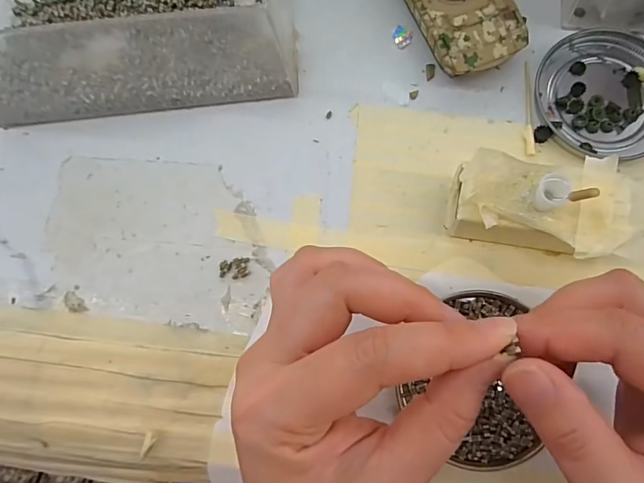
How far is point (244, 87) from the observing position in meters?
0.255

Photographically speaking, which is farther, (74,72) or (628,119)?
(74,72)

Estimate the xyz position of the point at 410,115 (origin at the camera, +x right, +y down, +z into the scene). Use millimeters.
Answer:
(52, -72, 245)

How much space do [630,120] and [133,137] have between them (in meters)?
0.283

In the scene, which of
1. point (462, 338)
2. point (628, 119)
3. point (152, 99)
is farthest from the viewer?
point (152, 99)

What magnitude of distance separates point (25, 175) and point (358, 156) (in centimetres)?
18.8

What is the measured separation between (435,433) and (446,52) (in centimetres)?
18.9

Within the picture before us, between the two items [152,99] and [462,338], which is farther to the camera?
[152,99]

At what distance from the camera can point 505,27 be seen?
223mm

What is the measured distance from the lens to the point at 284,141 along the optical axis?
0.254 meters

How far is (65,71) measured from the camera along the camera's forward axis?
10.98 inches

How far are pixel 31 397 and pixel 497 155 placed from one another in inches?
9.80

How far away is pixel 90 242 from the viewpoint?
0.259m

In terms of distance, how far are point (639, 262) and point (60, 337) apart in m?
0.301

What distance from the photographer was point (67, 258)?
262mm

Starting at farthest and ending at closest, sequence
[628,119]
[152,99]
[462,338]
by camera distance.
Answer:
[152,99] > [628,119] > [462,338]

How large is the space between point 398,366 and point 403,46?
204mm

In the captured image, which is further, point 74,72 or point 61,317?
point 74,72

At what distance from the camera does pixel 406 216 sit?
23.1 cm

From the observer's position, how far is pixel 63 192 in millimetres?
271

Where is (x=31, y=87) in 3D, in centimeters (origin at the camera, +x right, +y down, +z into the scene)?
(-15.6, -8.5, 27.2)

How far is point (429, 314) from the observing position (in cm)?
14.2

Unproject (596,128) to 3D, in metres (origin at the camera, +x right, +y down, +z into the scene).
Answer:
(0.154, -0.063, 0.222)
